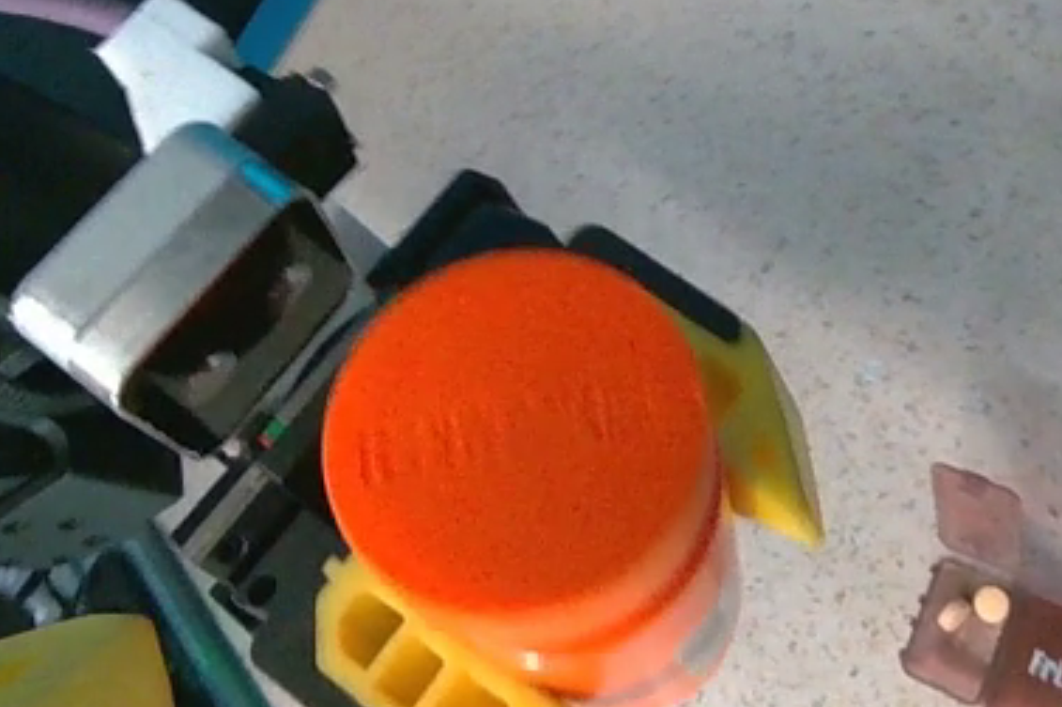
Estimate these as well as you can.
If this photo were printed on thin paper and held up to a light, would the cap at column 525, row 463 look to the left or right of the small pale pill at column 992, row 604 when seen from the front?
Left.

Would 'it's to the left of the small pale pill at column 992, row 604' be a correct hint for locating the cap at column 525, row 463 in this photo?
Yes.

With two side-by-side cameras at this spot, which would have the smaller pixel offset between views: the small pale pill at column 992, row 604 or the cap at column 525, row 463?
The small pale pill.

